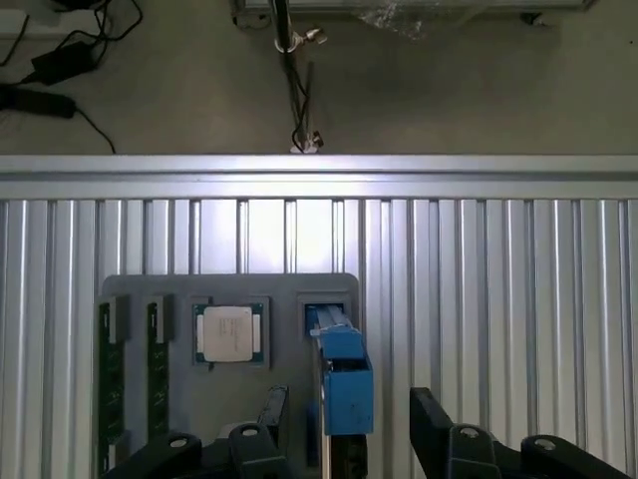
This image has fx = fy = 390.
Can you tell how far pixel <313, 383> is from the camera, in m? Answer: 0.310
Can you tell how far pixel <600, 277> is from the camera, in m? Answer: 0.324
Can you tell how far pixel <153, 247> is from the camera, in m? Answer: 0.321
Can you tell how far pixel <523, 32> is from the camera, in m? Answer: 1.212
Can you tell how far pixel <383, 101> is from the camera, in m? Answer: 1.183
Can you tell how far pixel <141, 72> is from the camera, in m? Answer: 1.180
